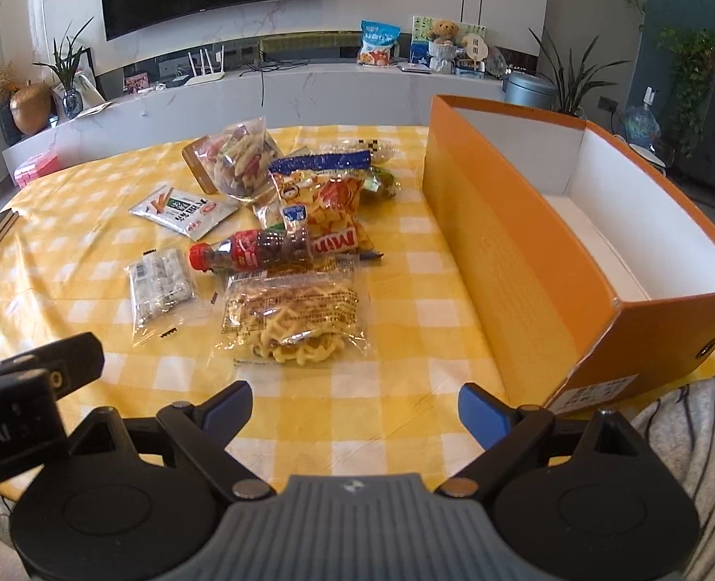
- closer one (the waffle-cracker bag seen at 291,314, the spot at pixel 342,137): waffle-cracker bag seen at 291,314
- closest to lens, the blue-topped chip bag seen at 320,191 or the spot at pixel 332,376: spot at pixel 332,376
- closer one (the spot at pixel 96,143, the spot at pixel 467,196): spot at pixel 467,196
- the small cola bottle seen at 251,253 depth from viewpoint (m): 0.238
